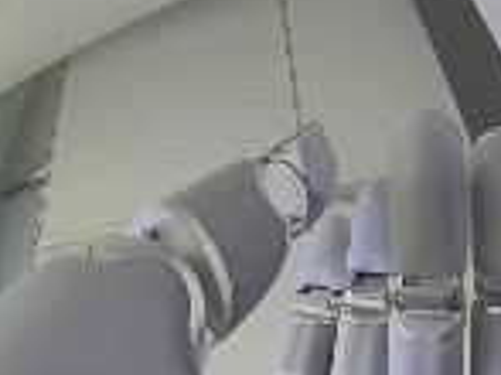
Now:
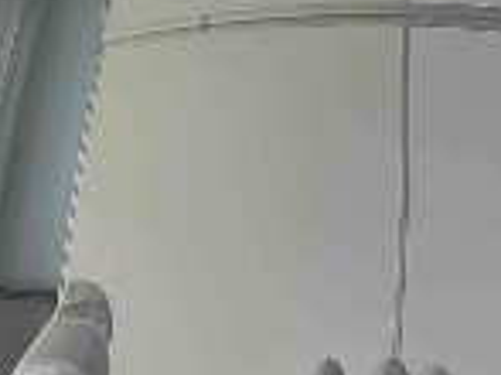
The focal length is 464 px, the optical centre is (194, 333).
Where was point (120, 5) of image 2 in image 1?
[53, 216]
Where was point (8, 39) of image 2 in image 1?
out of view
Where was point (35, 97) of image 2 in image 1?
out of view
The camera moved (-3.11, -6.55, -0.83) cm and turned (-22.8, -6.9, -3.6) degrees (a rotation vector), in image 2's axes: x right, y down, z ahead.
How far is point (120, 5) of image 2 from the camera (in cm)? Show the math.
Match in image 1: (53, 216)
Lens distortion: too large to triangulate
Estimated depth ≈ 120.2 cm
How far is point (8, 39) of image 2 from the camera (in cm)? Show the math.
Match in image 1: out of view, so can't triangulate
Estimated depth ≈ 169.3 cm
